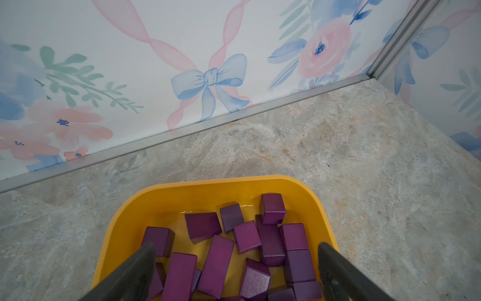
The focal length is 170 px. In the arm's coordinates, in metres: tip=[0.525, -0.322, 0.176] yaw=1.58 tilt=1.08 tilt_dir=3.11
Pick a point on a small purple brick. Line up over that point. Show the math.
Small purple brick: at (246, 234)
Going straight down, the gripper lands at: (230, 266)
Offset right in the picture ~ 0.018 m
Offset up in the picture ~ 0.030 m
Picture right, in the arm's axes = (cos(yaw), sin(yaw)) = (cos(1.58), sin(1.58)) = (-0.009, 1.000)
Picture up, in the arm's axes = (-sin(yaw), cos(yaw)) = (-1.000, -0.009)
Move = offset right * picture right + offset up * picture up = 0.018 * (-0.009, 1.000) + 0.030 * (-1.000, -0.009) = (-0.030, 0.018) m
New position = tip + move = (0.525, -0.322) + (-0.030, 0.018) = (0.495, -0.304) m
Length of the move = sqrt((-0.030)**2 + 0.018**2) = 0.035 m
Lined up already (within 0.02 m)? 0.035 >= 0.02, so no
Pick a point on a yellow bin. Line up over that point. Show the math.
Yellow bin: at (157, 206)
Going straight down, the gripper lands at: (230, 266)
Offset right in the picture ~ -0.097 m
Offset up in the picture ~ 0.061 m
Picture right, in the arm's axes = (cos(yaw), sin(yaw)) = (cos(1.58), sin(1.58)) = (-0.009, 1.000)
Picture up, in the arm's axes = (-sin(yaw), cos(yaw)) = (-1.000, -0.009)
Move = offset right * picture right + offset up * picture up = -0.097 * (-0.009, 1.000) + 0.061 * (-1.000, -0.009) = (-0.060, -0.098) m
New position = tip + move = (0.525, -0.322) + (-0.060, -0.098) = (0.465, -0.420) m
Length of the move = sqrt((-0.060)**2 + (-0.098)**2) = 0.115 m
Lined up already (within 0.02 m)? 0.115 >= 0.02, so no
